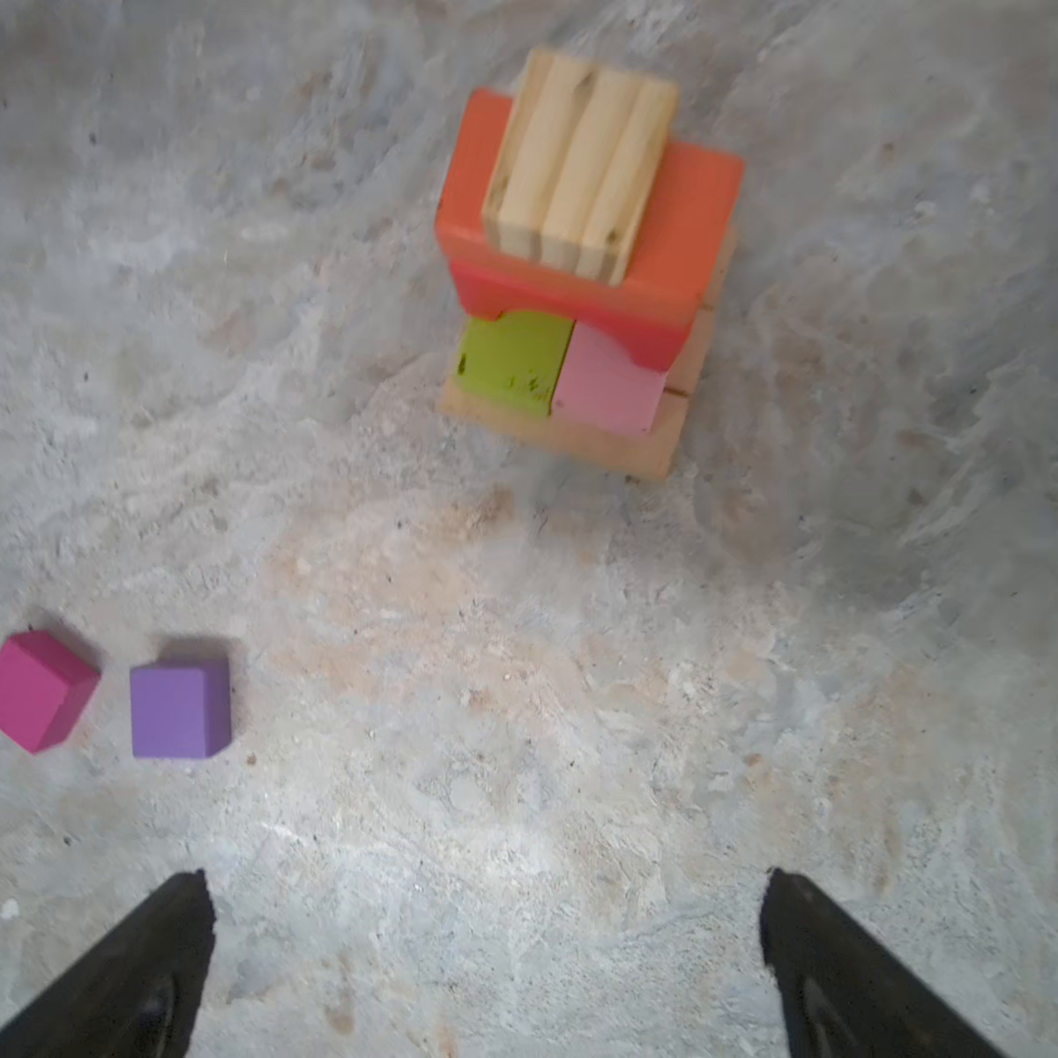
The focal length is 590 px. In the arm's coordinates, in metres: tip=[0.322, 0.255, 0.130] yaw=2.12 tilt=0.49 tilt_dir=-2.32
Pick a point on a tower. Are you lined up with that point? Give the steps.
Tower: at (581, 265)
Where the gripper would land: (524, 724)
Gap right in the picture: about 0.018 m
Gap up in the picture: about 0.108 m
Picture right, in the arm's axes = (cos(yaw), sin(yaw)) = (cos(2.12), sin(2.12)) = (-0.522, 0.853)
Picture up, in the arm's axes = (-sin(yaw), cos(yaw)) = (-0.853, -0.522)
Move = gap right * picture right + gap up * picture up = 0.018 * (-0.522, 0.853) + 0.108 * (-0.853, -0.522) = (-0.102, -0.041) m
Target = tip + move = (0.322, 0.255) + (-0.102, -0.041) = (0.220, 0.214) m
Length of the move = sqrt((-0.102)^2 + (-0.041)^2) = 0.110 m
Lined up (within 0.02 m)? 0.110 >= 0.02, so no
